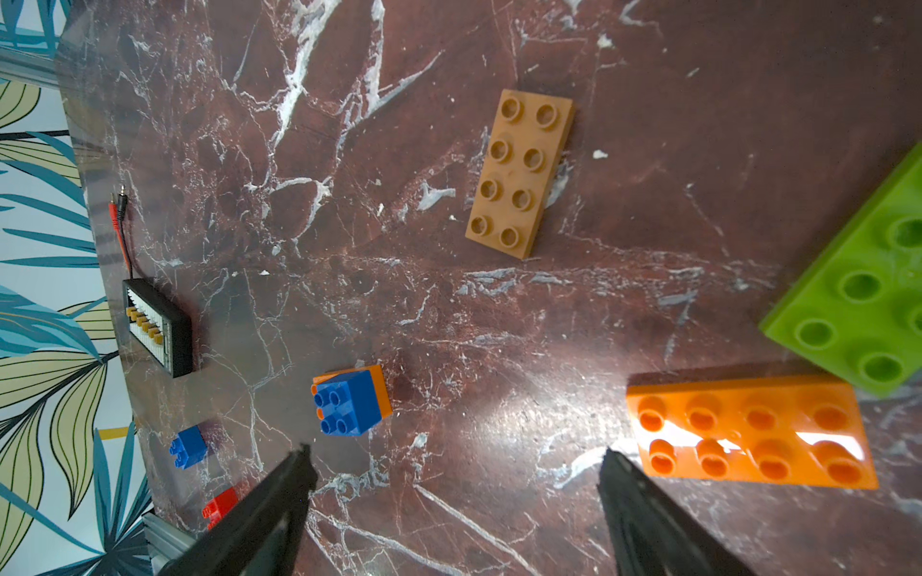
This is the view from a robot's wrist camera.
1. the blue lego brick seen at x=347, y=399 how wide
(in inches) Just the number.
1.4
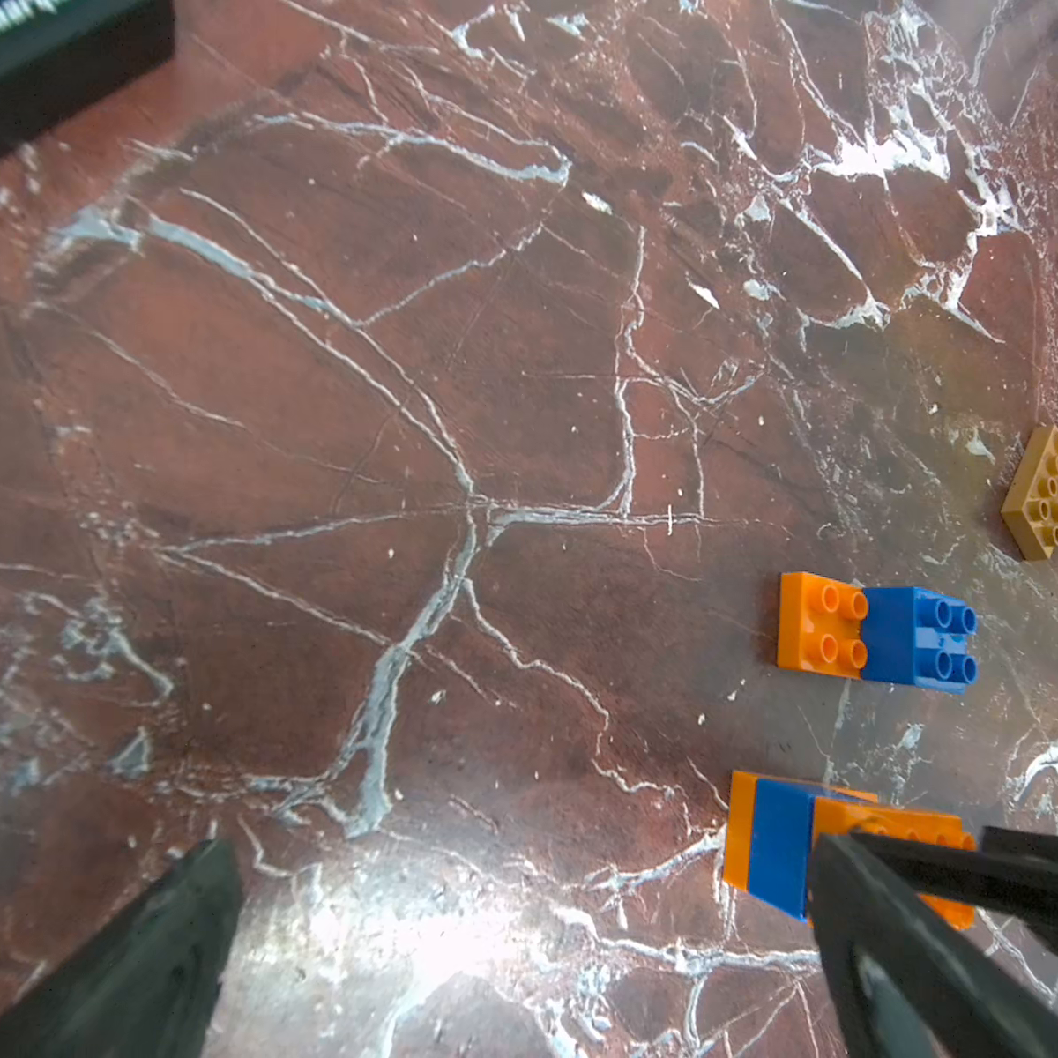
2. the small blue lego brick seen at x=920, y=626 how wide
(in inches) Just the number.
1.5
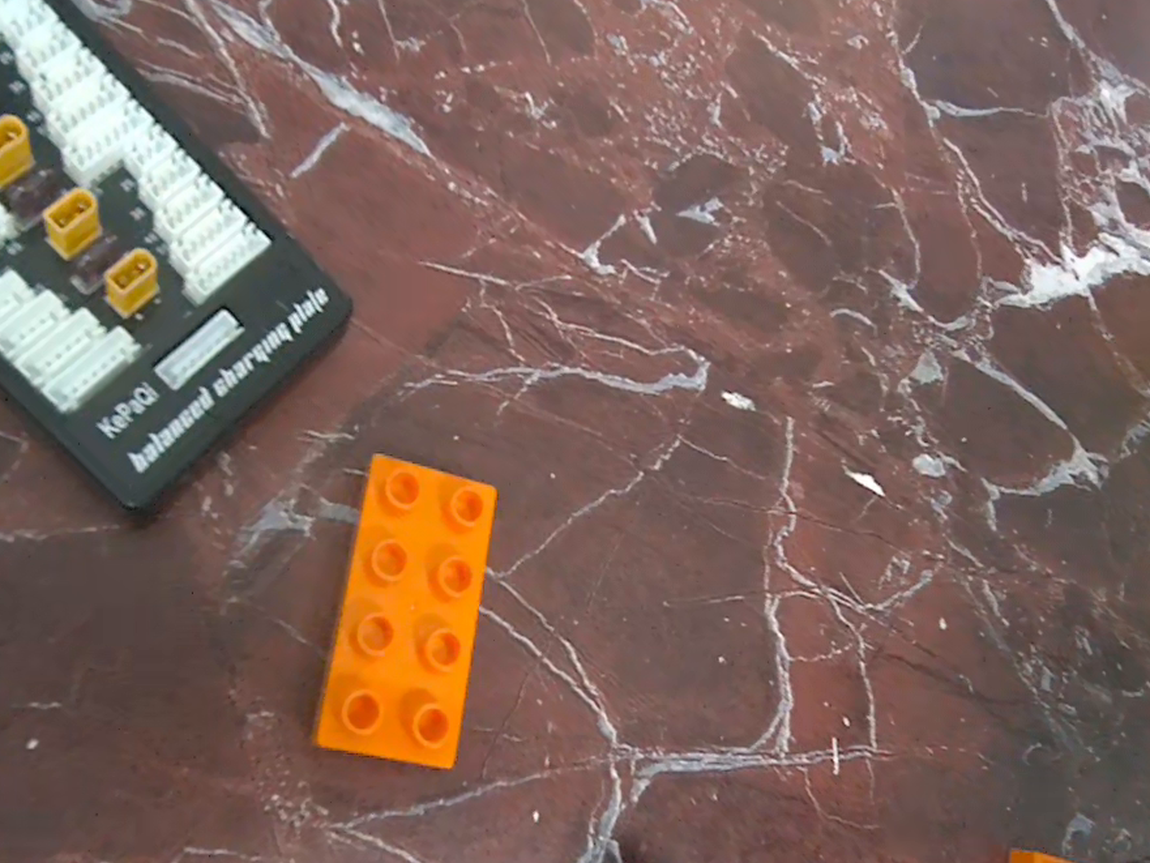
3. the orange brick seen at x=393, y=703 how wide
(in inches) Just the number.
1.2
